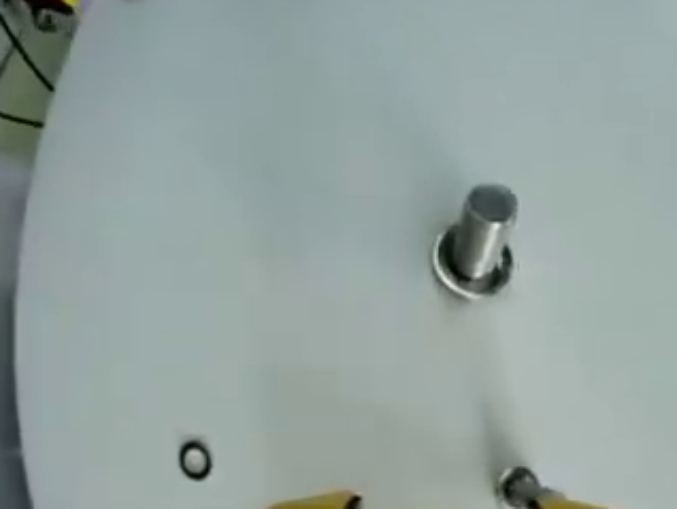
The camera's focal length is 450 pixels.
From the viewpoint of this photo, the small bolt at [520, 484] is 6in away.
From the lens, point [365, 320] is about 8in away.
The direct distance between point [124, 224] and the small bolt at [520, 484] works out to 10in.
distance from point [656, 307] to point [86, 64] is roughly 18in
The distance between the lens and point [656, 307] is 7in.
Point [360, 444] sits 7in from the camera.
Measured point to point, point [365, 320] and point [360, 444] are 2in apart.
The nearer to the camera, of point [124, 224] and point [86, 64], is point [124, 224].
